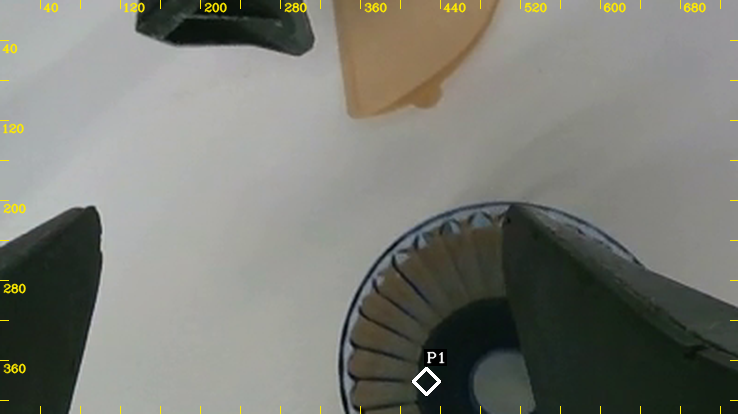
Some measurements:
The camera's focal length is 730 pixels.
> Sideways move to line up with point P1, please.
4.8 cm right, approximately.
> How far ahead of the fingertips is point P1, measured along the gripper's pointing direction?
2.2 cm from the fingertips.
